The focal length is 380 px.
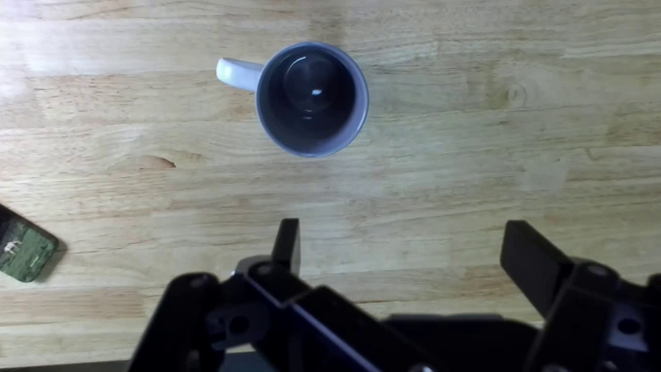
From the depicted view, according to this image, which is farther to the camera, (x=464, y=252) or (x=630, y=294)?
(x=464, y=252)

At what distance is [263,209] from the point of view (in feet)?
1.48

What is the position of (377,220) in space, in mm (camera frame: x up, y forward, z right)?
(-40, 466, 55)

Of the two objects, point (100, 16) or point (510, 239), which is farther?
point (100, 16)

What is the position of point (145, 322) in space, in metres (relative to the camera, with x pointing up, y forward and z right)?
(-0.178, 0.504, -0.248)

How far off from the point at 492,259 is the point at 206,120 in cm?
39.4

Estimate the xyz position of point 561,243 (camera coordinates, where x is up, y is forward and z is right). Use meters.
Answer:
(-0.072, 0.494, 0.298)

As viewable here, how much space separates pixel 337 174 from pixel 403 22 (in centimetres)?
17.5

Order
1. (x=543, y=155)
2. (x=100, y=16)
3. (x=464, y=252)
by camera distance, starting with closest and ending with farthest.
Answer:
(x=100, y=16) → (x=543, y=155) → (x=464, y=252)

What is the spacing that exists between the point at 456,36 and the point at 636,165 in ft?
0.92

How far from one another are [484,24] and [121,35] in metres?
0.36

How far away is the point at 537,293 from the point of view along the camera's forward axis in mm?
134

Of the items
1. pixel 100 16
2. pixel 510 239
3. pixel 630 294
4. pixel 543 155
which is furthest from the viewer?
pixel 543 155

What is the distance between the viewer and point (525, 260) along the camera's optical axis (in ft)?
0.46

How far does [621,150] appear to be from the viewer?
450 mm

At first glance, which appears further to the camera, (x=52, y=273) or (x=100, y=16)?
(x=52, y=273)

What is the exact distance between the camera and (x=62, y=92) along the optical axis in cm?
39.0

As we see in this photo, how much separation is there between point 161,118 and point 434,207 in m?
0.33

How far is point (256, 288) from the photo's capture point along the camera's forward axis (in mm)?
108

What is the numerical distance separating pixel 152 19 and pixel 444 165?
345 mm

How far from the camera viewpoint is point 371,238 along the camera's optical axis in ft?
1.56

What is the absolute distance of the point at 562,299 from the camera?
94 mm

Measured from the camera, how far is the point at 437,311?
525 mm
